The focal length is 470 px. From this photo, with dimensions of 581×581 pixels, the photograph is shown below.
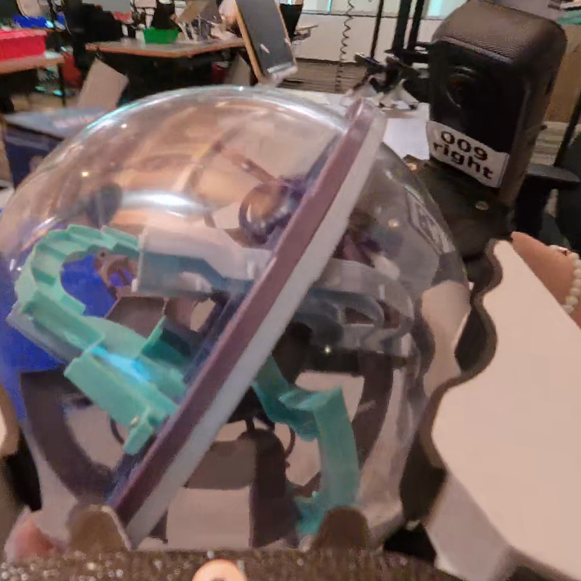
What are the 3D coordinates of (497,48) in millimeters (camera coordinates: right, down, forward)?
(72, -88, 179)

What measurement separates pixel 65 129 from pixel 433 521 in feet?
2.219

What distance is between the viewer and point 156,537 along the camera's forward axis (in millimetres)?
117

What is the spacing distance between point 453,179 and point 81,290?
0.676ft

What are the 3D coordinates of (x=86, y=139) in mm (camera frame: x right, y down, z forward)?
(-58, -43, 123)

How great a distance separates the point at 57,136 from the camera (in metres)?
0.579

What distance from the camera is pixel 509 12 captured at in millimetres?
183

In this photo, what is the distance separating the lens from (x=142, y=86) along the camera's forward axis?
3.496m

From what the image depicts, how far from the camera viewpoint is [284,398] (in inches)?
4.54

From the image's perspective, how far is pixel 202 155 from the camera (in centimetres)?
11.7

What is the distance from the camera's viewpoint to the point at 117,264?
0.108m

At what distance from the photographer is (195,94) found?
0.132m

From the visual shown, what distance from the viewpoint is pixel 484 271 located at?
0.402ft

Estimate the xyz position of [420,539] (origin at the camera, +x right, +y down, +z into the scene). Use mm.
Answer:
(65, 132, 276)
